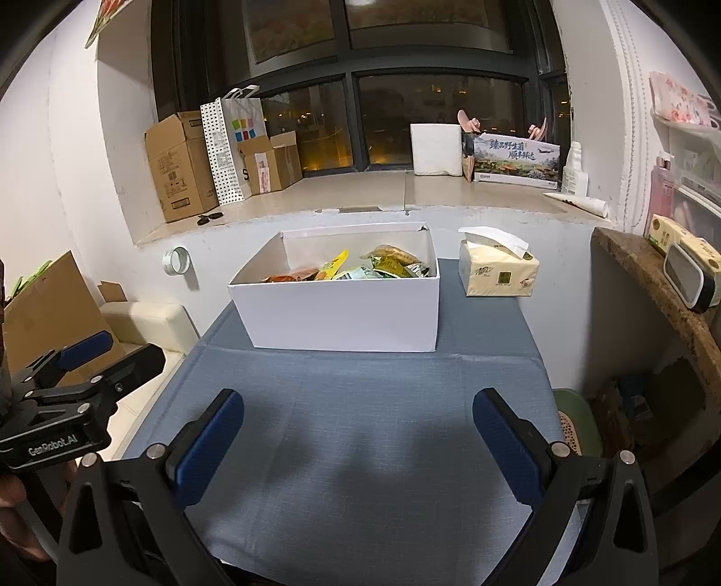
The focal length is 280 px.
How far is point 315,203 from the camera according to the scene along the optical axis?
644 mm

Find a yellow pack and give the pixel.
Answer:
[336,264]

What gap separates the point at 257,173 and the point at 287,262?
52.4 cm

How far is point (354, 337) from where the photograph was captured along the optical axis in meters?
0.380

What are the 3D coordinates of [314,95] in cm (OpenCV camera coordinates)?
(-16.1, -85.8, 84.4)

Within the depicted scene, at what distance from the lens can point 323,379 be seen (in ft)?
1.184

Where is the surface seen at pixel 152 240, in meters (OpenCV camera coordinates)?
(-0.660, -0.233, 0.705)

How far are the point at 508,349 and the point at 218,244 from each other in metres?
0.710

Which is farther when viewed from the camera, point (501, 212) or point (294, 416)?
point (501, 212)

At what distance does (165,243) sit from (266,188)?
1.303 ft

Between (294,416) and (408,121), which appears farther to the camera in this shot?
(408,121)

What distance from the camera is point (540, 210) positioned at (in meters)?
0.483

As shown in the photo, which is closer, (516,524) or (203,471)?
(203,471)

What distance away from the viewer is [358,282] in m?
0.324

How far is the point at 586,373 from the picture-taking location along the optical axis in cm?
69.7

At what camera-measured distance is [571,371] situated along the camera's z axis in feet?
2.319

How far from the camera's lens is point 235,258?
68.9 centimetres

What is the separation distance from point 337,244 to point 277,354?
0.235 meters
